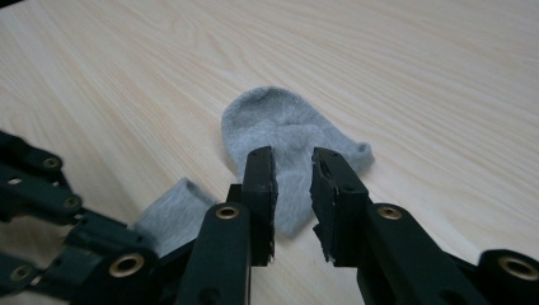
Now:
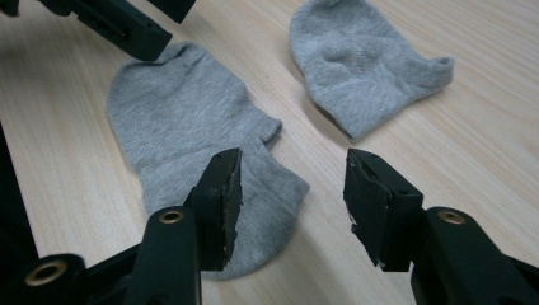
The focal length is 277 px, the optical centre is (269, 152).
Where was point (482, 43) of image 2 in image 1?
[402, 113]
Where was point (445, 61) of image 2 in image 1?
[363, 148]
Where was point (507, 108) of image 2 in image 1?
[428, 179]
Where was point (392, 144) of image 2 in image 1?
hidden
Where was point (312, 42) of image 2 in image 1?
[244, 135]
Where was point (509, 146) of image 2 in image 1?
[432, 220]
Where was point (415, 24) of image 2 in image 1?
[341, 100]
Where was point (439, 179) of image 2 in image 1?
hidden
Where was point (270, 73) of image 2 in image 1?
[208, 169]
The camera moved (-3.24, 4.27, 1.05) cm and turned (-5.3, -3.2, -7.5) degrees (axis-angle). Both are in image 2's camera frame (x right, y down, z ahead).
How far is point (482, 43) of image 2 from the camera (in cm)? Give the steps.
Same point in image 1: (402, 113)
Lens distortion: small
Corrected for the turn = (402, 113) rotated by (5.3, 3.2, 7.5) degrees = (430, 105)
Parallax in y = 105 - 43 = 62 px
Pixels from centre = 105 - 152 = -47 px
Depth = (focal length * move down - pixels from centre * move ahead) / parallax = (277 * 4.27 - (-47) * 1.05) / 62 = (1182.79 - (-49.35)) / 62 = 1232.14 / 62 = 19.9 cm
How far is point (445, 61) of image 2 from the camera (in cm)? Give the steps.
Same point in image 1: (363, 148)
Lens distortion: small
Corrected for the turn = (363, 148) rotated by (5.3, 3.2, 7.5) degrees = (382, 136)
Parallax in y = 136 - 61 = 75 px
Pixels from centre = 136 - 152 = -16 px
Depth = (focal length * move down - pixels from centre * move ahead) / parallax = (277 * 4.27 - (-16) * 1.05) / 75 = (1182.79 - (-16.8)) / 75 = 1199.59 / 75 = 16.0 cm
